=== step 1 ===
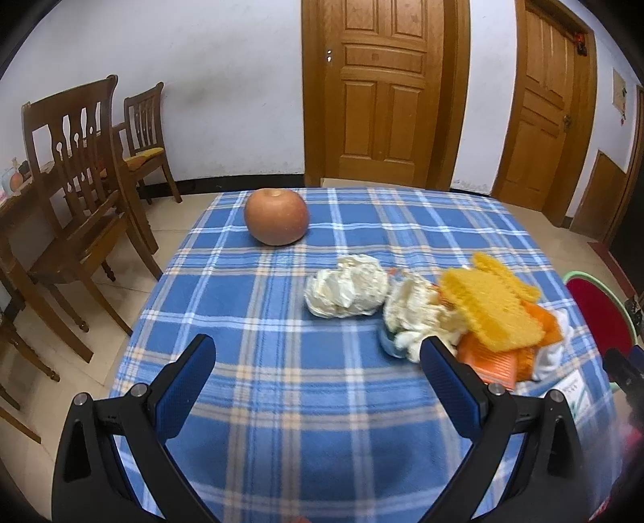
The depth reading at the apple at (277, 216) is twenty-six centimetres.
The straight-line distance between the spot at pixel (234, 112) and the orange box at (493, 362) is one hundred sixty-four centimetres.
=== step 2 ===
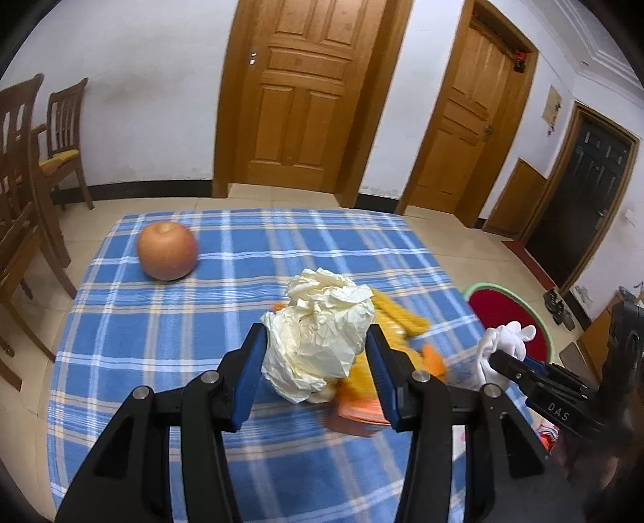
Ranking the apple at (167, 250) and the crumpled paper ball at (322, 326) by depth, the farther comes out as the apple.
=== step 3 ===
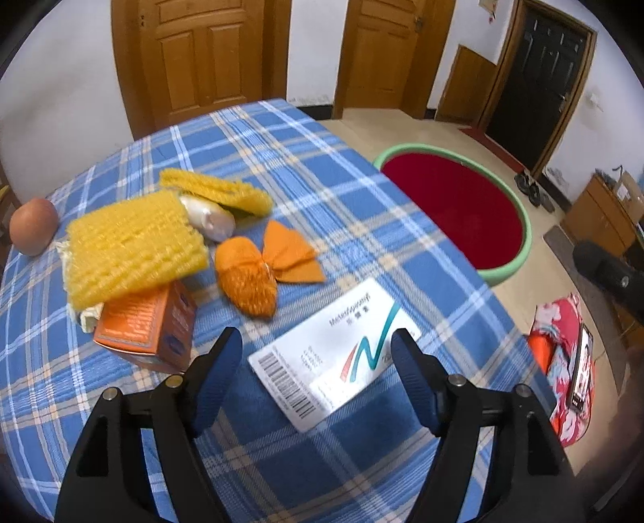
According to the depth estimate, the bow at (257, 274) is fifteen centimetres from the camera.
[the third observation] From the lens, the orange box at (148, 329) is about nine centimetres away.
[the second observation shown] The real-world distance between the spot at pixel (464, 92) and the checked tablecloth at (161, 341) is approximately two hundred thirty centimetres.
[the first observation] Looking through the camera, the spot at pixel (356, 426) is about fourteen centimetres away.
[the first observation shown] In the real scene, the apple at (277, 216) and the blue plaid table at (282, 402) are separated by eighteen centimetres, point to point.
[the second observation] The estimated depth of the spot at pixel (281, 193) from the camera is one hundred sixty-nine centimetres.
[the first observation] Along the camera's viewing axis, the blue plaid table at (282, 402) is sixteen centimetres out.
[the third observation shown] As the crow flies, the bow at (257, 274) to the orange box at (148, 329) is seven centimetres.
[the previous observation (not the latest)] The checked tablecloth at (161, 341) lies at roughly twenty centimetres from the camera.
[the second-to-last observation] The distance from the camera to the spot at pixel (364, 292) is eleven centimetres.
